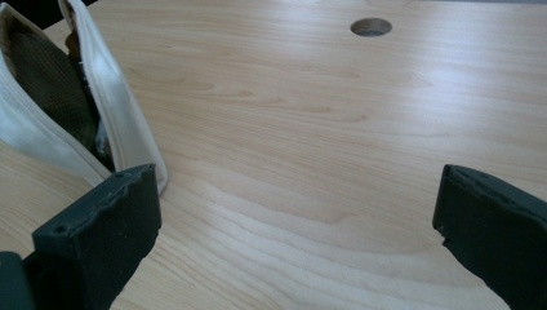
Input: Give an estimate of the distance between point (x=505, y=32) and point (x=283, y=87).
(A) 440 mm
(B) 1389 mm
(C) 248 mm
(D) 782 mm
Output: (C)
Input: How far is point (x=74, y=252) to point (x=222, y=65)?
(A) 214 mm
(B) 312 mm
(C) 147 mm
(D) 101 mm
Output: (B)
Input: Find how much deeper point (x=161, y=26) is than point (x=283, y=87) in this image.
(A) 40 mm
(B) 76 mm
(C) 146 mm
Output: (C)
